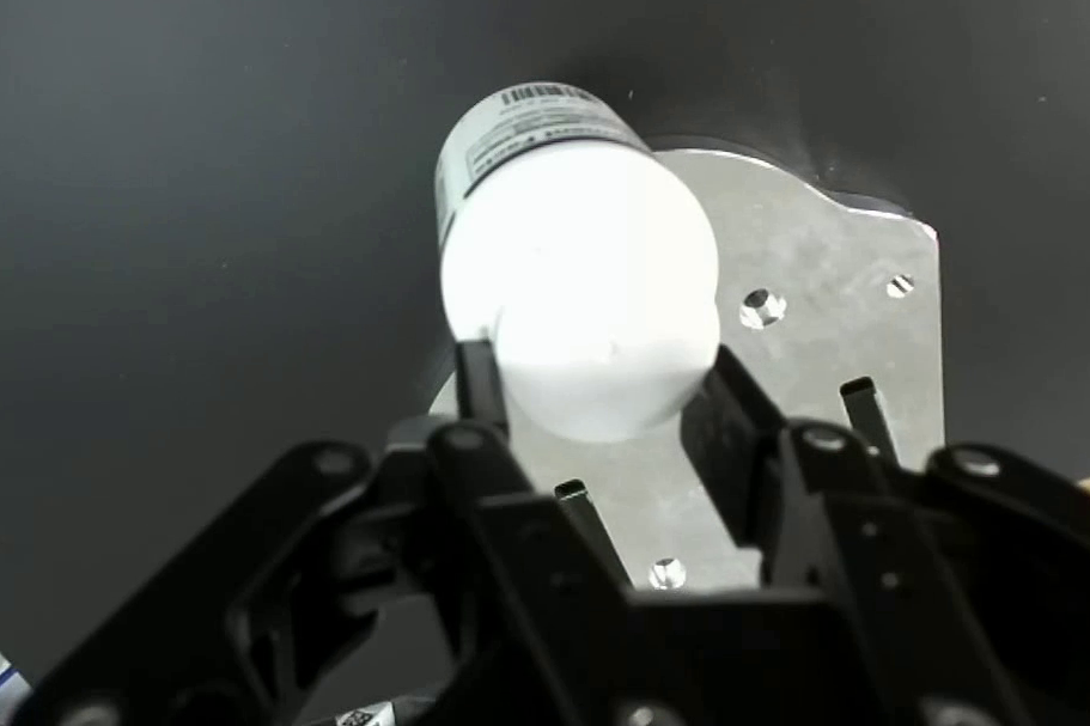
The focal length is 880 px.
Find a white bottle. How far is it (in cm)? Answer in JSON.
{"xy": [576, 227], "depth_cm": 15.7}
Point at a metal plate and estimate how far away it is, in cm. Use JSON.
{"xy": [836, 255], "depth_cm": 29.8}
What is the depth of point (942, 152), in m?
0.30
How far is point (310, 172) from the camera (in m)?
0.32
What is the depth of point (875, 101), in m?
0.30
